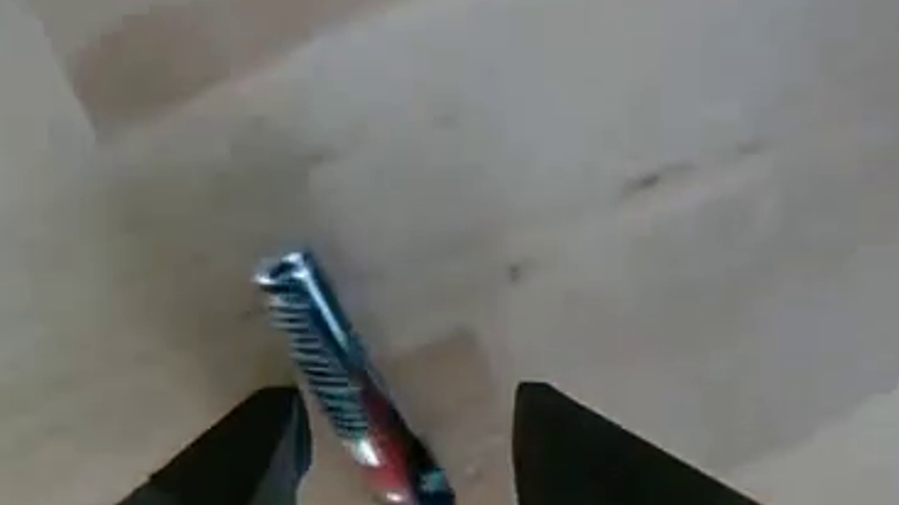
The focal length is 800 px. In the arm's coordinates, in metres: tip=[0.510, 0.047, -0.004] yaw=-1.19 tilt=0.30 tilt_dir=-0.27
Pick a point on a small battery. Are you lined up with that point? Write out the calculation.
Small battery: at (353, 398)
Going straight down, the gripper lands at: (420, 415)
Error right in the image ≈ -0.009 m
Error up in the image ≈ 0.004 m
Image right, in the arm's axes = (cos(yaw), sin(yaw)) = (cos(-1.19), sin(-1.19)) = (0.372, -0.928)
Image up, in the arm's axes = (-sin(yaw), cos(yaw)) = (0.928, 0.372)
Move = error right · image right + error up · image up = -0.009 · (0.372, -0.928) + 0.004 · (0.928, 0.372) = (0.000, 0.010) m
Target = tip + move = (0.510, 0.047) + (0.000, 0.010) = (0.510, 0.057) m
Length of the move = √(0.000² + 0.010²) = 0.010 m
Lined up (within 0.02 m)? 0.010 < 0.02, so yes
